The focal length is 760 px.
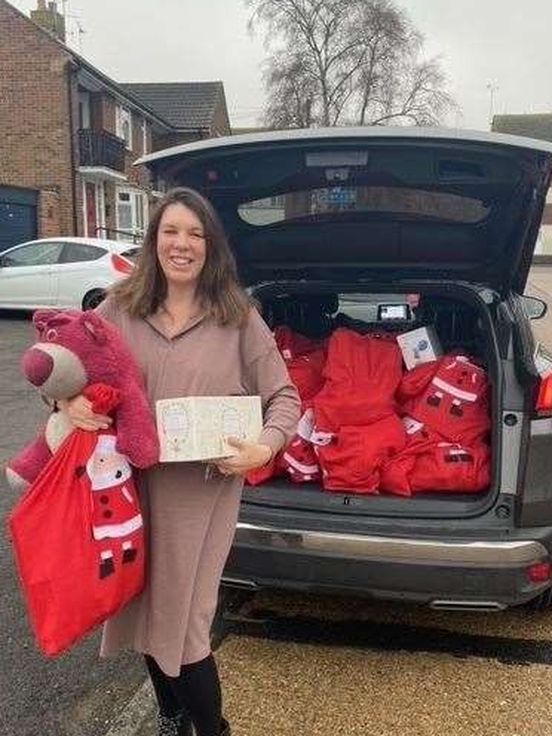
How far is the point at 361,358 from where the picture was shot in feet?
10.9

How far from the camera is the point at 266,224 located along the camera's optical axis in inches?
138

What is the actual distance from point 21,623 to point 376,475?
1.64m

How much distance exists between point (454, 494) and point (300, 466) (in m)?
0.60

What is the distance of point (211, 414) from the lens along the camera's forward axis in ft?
6.33

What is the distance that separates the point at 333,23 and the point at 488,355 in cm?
4009

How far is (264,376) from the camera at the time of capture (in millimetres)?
2141

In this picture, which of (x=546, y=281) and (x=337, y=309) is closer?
(x=337, y=309)

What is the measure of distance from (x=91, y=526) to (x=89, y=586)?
153 mm

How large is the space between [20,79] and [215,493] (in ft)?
74.4

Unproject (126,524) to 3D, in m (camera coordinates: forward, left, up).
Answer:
(1.94, 0.38, -0.40)

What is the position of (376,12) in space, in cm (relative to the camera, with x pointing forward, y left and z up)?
(3868, -505, 1792)

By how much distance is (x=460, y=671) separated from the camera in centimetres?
281

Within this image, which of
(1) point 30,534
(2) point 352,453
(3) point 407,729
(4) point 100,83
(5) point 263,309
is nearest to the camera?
(1) point 30,534

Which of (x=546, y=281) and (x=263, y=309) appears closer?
(x=263, y=309)

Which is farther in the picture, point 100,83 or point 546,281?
point 546,281

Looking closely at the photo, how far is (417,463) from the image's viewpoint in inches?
115

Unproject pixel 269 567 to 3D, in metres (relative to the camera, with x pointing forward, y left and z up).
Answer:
(2.61, 0.02, -0.69)

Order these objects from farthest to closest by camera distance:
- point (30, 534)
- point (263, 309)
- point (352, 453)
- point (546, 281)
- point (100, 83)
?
point (546, 281), point (100, 83), point (263, 309), point (352, 453), point (30, 534)

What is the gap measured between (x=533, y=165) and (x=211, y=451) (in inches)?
62.0

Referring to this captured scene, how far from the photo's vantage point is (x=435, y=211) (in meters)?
3.15

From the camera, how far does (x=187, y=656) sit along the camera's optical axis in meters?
2.04

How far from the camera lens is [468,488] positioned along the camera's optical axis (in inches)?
111
